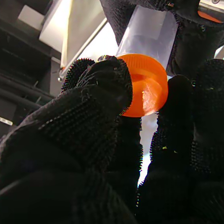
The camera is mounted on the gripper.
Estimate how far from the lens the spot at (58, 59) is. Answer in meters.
3.292 m.
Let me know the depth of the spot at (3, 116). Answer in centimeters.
239.8 cm.
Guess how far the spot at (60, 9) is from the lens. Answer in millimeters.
3128 mm.
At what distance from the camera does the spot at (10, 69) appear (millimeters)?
3292 mm.
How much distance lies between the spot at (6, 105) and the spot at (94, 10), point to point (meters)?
1.599 m.
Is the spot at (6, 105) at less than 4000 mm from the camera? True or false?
True.
